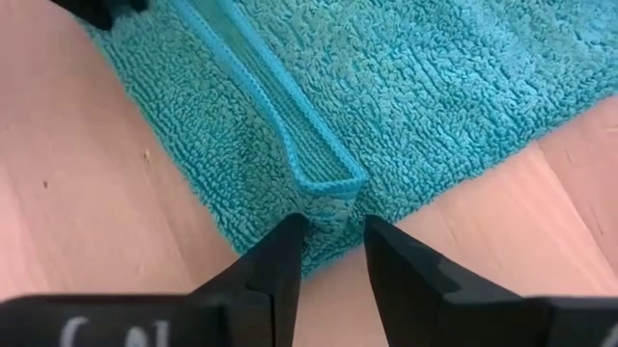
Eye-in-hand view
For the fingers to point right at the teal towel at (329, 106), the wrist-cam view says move up.
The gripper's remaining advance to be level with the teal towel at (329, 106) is three centimetres.
